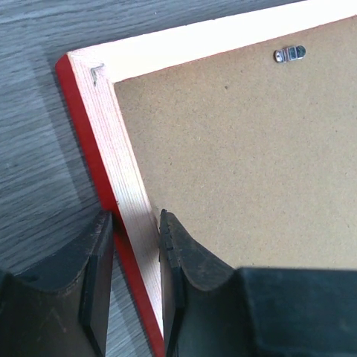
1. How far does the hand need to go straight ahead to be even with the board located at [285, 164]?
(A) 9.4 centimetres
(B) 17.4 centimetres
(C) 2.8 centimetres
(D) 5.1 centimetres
(D)
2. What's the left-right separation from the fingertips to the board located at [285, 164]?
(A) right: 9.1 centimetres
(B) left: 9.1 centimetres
(A)
